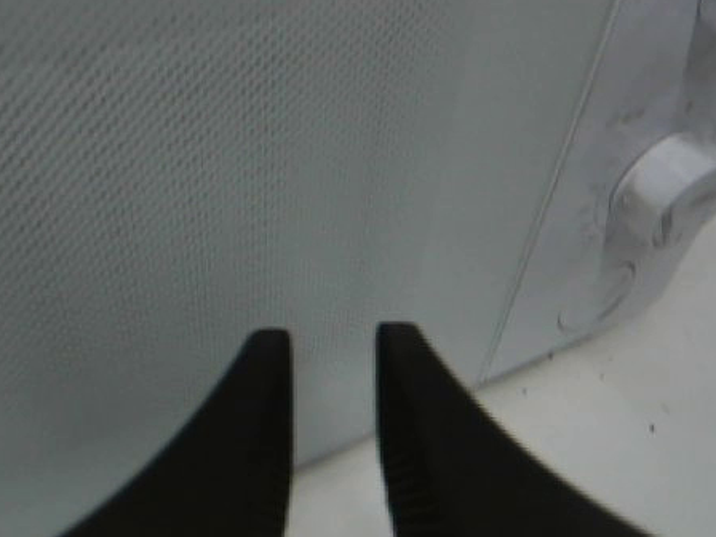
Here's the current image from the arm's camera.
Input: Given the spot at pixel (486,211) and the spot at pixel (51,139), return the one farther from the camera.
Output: The spot at pixel (486,211)
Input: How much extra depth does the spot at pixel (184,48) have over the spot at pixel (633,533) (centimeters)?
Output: 7.3 centimeters
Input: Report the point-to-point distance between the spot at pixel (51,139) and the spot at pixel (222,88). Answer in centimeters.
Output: 3.4 centimeters
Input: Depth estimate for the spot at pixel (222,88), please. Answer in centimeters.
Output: 15.3 centimeters
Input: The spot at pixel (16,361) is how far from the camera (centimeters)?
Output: 17.5 centimeters
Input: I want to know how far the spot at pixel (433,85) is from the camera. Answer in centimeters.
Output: 18.5 centimeters
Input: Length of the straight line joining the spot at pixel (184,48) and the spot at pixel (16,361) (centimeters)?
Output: 8.2 centimeters
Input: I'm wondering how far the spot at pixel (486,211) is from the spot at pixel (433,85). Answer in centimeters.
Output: 6.1 centimeters
